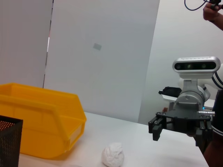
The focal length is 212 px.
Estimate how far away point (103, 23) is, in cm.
81.8
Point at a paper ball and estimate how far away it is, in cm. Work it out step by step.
Position in the image: (113, 154)
Endpoints: (101, 154), (124, 154)
Size in pixels = 124 - 101 = 23 px
Actual size ≈ 5.2 cm
Distance from the camera = focal length * actual size / size in pixels = 212 * 5.2 / 23 = 47.9 cm
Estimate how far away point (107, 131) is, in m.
0.69
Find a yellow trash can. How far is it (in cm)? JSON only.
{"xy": [42, 121], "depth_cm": 43.2}
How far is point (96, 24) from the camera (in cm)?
82.3
